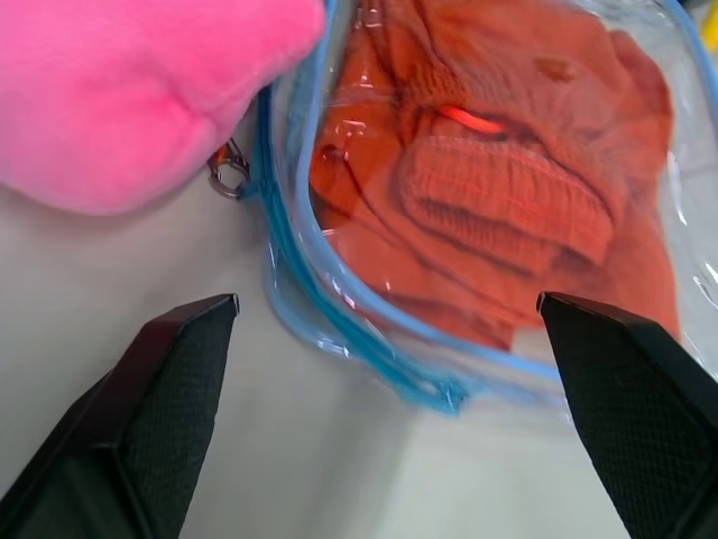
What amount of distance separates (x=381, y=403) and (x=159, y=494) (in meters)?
0.115

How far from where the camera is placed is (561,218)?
6.57 inches

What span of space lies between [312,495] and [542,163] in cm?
14.8

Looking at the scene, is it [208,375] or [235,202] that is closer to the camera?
[208,375]

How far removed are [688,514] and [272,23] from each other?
0.123 meters

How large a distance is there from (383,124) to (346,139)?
0.016 metres

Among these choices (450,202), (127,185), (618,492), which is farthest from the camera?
(450,202)

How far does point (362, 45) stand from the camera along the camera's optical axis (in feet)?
0.553

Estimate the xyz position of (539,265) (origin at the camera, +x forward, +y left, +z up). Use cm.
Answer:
(16.6, -7.0, 0.1)

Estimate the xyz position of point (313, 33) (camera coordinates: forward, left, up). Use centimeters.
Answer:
(11.4, 1.0, 6.1)

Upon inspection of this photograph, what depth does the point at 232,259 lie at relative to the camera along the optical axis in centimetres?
16.1

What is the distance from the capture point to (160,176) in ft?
0.384

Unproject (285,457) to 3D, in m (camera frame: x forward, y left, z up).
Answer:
(0.150, 0.023, -0.064)

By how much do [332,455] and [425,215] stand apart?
0.300 ft

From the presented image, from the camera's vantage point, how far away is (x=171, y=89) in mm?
105

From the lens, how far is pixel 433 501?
16.5cm

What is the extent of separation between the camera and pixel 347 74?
16.6 centimetres

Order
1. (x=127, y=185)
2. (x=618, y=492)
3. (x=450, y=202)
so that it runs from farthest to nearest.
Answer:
(x=450, y=202), (x=127, y=185), (x=618, y=492)

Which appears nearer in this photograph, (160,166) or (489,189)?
(160,166)

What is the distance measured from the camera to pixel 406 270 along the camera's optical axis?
157mm

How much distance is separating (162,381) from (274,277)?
103 mm

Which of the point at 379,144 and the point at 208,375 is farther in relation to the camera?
the point at 379,144

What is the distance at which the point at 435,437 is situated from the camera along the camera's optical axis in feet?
0.568
